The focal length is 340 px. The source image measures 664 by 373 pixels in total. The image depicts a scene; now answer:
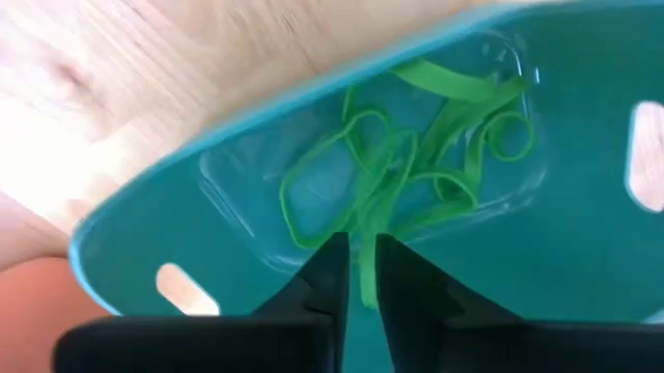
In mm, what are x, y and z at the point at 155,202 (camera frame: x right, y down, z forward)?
(-58, 5, 109)

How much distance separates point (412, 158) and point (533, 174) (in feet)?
0.162

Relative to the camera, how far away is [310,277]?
0.073 metres

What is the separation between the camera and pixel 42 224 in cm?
15.9

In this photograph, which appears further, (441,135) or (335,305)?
(441,135)

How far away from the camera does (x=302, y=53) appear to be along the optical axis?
0.113 meters

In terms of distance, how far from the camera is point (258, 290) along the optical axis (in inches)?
6.01

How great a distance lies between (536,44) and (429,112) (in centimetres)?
3.7

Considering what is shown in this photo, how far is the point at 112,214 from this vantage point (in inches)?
3.32

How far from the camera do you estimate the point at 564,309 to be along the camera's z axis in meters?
0.112

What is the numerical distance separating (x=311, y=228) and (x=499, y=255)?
0.079 meters

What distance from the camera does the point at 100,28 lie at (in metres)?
0.108

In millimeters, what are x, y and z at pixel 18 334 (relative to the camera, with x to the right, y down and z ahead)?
(-126, 58, 134)

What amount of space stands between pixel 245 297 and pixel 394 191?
0.259 feet

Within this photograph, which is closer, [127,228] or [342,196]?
[127,228]

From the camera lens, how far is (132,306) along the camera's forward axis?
0.333 feet
